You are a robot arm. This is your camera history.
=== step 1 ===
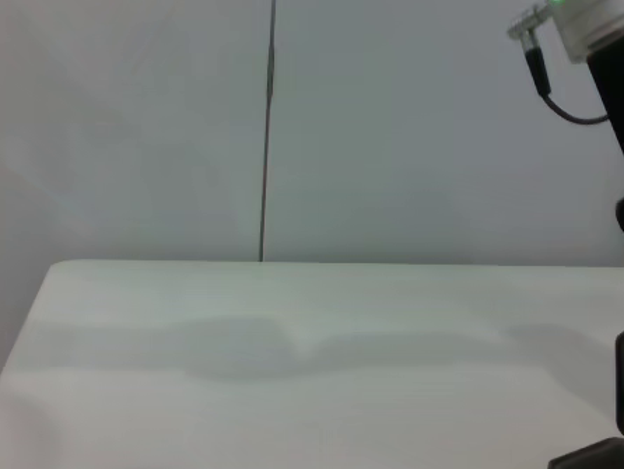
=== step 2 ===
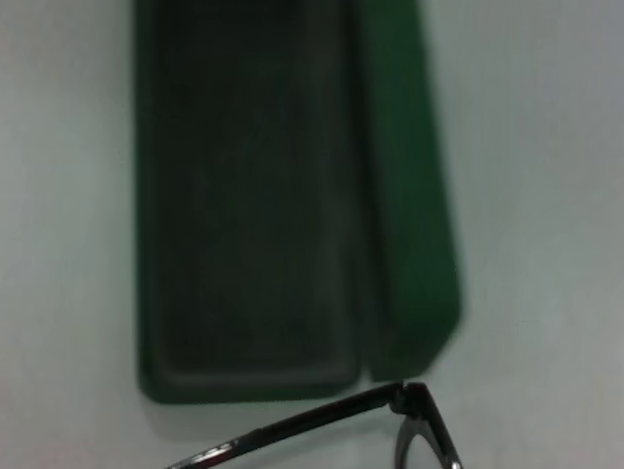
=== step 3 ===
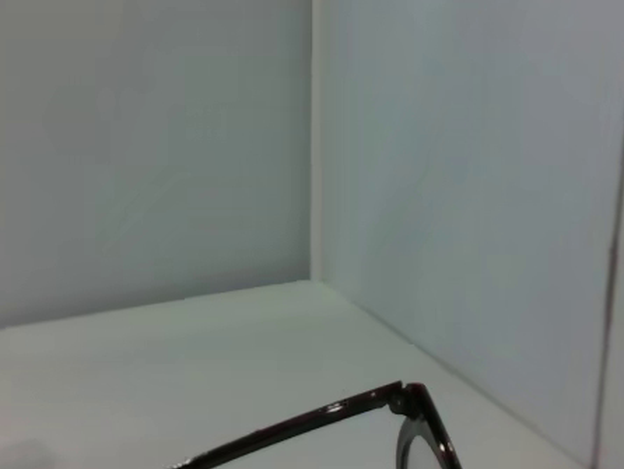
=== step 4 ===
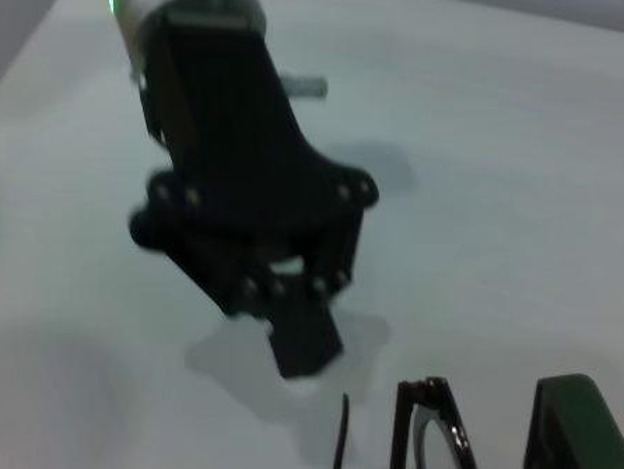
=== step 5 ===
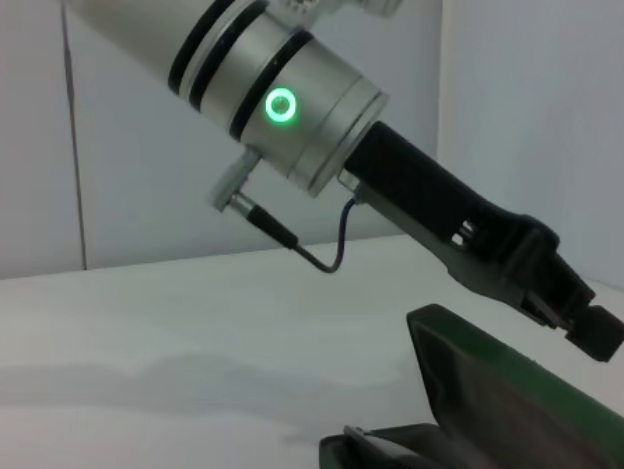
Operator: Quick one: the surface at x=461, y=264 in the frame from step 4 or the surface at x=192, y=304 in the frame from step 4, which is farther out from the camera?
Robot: the surface at x=461, y=264 in the frame from step 4
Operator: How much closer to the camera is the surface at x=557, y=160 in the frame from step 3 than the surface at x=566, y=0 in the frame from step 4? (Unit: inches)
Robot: 5.2 in
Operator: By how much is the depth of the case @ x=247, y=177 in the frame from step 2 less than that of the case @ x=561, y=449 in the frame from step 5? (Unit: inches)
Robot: 1.9 in
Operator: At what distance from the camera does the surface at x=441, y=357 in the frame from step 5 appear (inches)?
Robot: 16.1 in
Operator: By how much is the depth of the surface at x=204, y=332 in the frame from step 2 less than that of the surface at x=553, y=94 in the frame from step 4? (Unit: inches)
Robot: 13.8 in
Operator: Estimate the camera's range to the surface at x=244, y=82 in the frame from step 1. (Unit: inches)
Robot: 30.1 in
